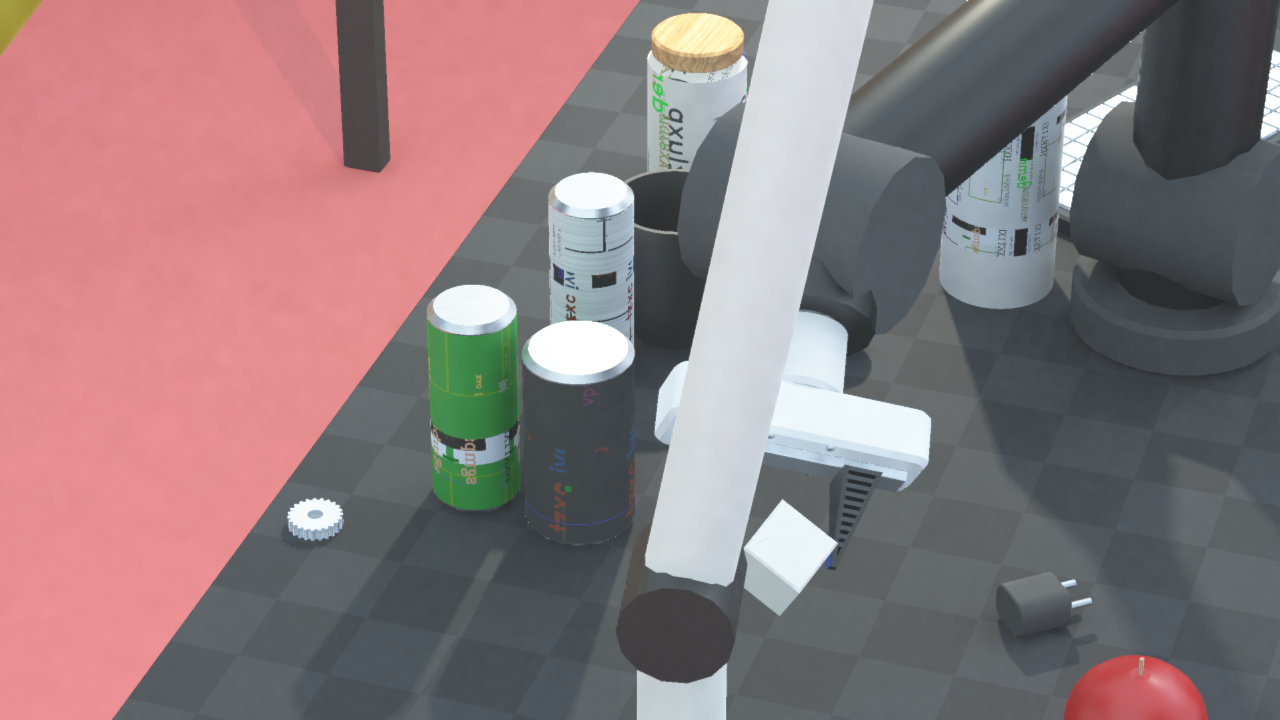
Quick one: the jar at 691,84 or the cube at 784,557, which is farther out from the camera?
1) the cube
2) the jar
Answer: 2
Does the gear at 315,519 lie beyond 3 feet of the camera?
1) No
2) Yes
Answer: 2
Work out whether pixel 78,270 or pixel 1277,62 is the more distant one.
1) pixel 78,270
2) pixel 1277,62
Answer: 1
Okay, pixel 420,150 versus the can at 579,432: which one's closer to the camera?
1) the can at 579,432
2) pixel 420,150
Answer: 1
How far from the camera would you say pixel 407,366 is?
1) 7 feet
2) 5 feet
Answer: 1
Looking at this photo, is pixel 358,573 or pixel 697,118 farther from where the picture was taken?
1) pixel 697,118
2) pixel 358,573
Answer: 1
From where this photo was taken, how far away is pixel 582,648?
1) 41 feet
2) 22 feet
3) 12 feet
4) 7 feet
Answer: 4
